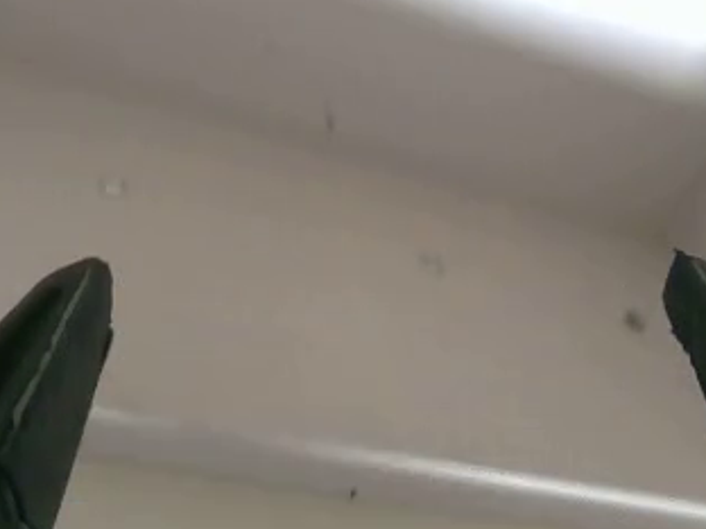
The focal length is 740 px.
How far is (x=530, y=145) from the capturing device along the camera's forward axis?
269 millimetres

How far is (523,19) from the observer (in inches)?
9.37

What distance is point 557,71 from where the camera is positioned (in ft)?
0.820

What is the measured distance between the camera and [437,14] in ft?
0.776

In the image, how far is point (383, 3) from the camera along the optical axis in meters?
0.234
